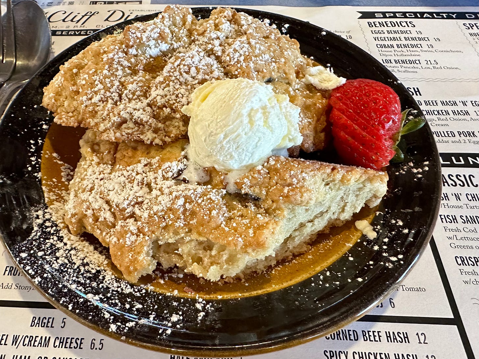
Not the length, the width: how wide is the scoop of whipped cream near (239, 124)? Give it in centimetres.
4.2

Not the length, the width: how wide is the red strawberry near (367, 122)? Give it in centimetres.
3.9

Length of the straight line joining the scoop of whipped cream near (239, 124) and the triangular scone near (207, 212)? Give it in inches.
1.4

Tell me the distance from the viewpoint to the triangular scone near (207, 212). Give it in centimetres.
15.8

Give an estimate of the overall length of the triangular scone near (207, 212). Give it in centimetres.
11.9

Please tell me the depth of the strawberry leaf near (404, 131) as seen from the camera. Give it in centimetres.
18.6

